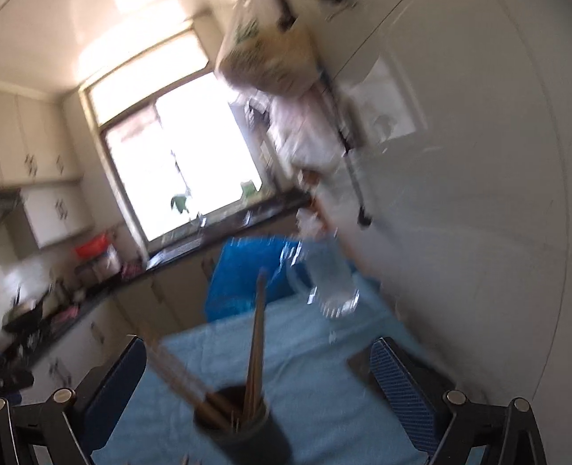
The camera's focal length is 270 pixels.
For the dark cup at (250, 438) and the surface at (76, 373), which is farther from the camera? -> the surface at (76, 373)
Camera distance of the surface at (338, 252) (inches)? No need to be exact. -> about 19 inches
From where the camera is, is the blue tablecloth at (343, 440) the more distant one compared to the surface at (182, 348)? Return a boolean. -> false
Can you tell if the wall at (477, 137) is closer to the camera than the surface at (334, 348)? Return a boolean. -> true
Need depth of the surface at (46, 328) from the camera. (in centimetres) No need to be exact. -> about 102 centimetres
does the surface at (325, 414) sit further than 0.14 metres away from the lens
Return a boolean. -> true
